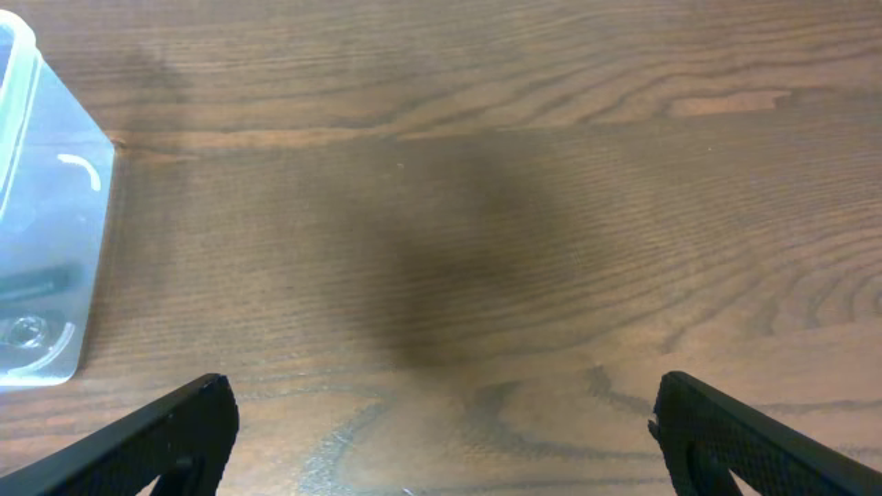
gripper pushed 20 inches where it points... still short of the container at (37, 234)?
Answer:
Nope.
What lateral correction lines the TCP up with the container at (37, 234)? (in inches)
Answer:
Left 9.9 inches.
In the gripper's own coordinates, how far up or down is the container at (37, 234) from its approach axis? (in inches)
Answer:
Down 1.5 inches.
